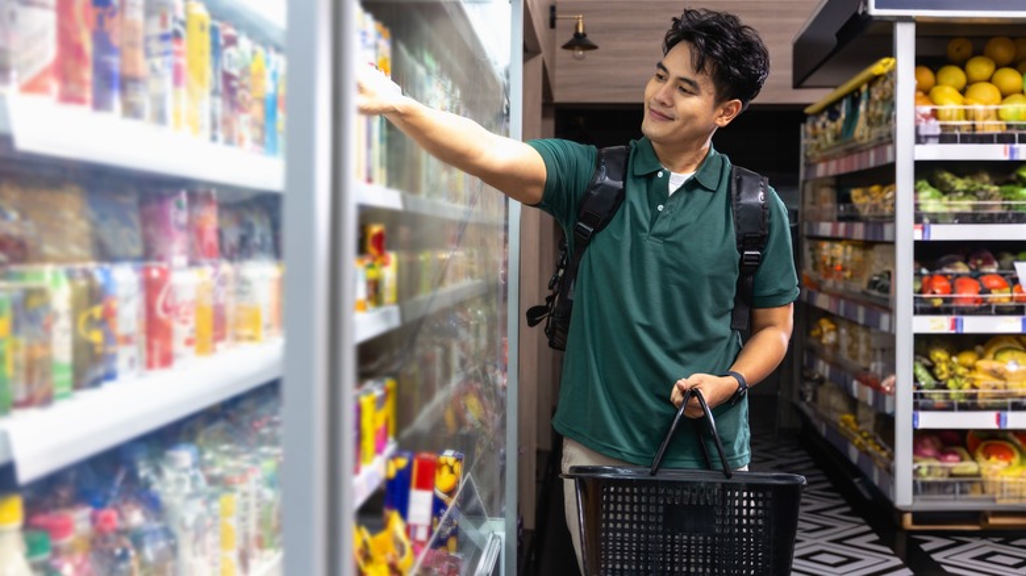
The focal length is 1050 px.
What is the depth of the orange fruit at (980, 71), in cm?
523.0
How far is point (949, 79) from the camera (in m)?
5.219
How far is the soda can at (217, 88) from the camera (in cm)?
142.8
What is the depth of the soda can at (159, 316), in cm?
125.6
